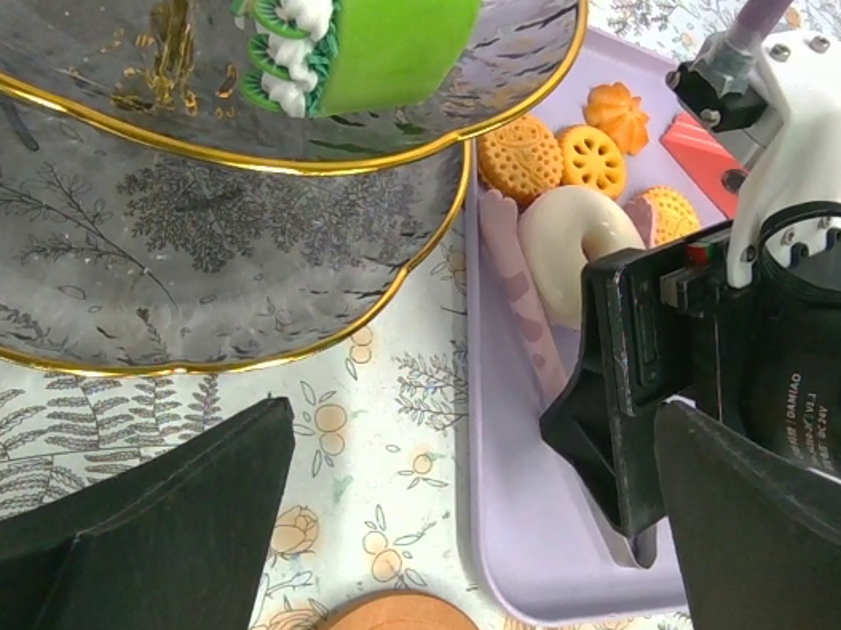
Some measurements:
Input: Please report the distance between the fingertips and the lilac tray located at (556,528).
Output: around 0.173 metres
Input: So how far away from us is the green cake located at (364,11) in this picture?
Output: around 0.128 metres
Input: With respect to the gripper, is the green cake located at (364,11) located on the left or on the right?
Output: left
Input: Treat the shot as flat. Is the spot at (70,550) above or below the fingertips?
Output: below
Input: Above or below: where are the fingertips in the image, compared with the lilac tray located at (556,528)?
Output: above
